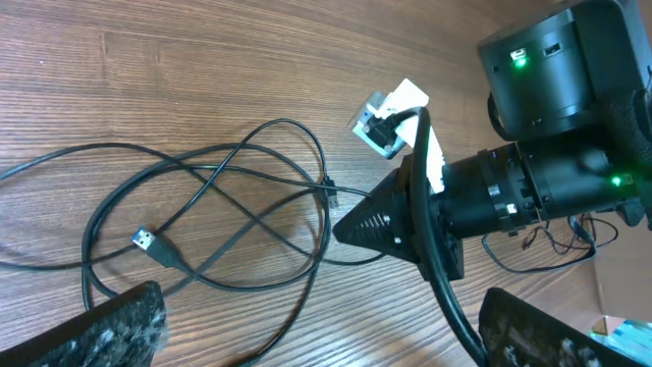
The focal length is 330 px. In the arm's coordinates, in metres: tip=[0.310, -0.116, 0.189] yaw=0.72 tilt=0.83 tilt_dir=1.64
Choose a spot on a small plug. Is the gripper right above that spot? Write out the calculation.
Small plug: at (327, 182)
Going straight down, the gripper lands at: (182, 261)
Error right in the image ≈ 0.140 m
Error up in the image ≈ 0.079 m
Image right, in the arm's axes = (cos(yaw), sin(yaw)) = (cos(0.72), sin(0.72)) = (0.752, 0.659)
Image up, in the arm's axes = (-sin(yaw), cos(yaw)) = (-0.659, 0.752)
Move = error right * image right + error up * image up = 0.140 * (0.752, 0.659) + 0.079 * (-0.659, 0.752) = (0.053, 0.152) m
Target = tip + move = (0.310, -0.116) + (0.053, 0.152) = (0.363, 0.036) m
Distance to move = sqrt(0.053^2 + 0.152^2) = 0.161 m
Lined up (within 0.02 m)? 0.161 >= 0.02, so no
